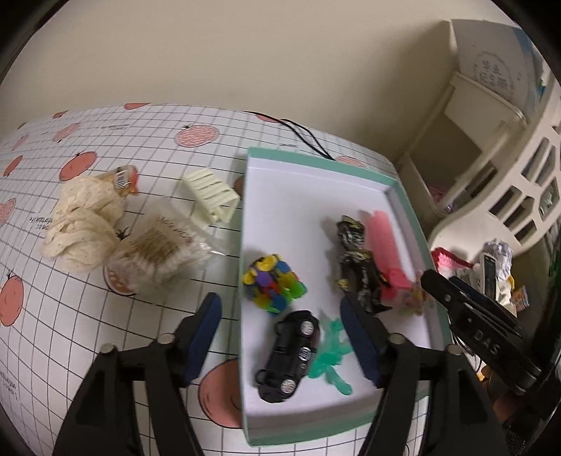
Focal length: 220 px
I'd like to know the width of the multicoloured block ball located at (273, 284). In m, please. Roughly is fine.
about 0.04 metres

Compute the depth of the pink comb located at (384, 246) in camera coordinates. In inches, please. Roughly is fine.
about 9 inches

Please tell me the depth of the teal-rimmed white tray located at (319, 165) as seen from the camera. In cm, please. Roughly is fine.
about 27 centimetres

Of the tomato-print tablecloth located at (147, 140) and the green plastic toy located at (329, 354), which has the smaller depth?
the green plastic toy

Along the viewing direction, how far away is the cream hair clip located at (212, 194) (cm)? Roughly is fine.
about 17 centimetres

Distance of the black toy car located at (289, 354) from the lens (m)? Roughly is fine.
about 0.13 metres

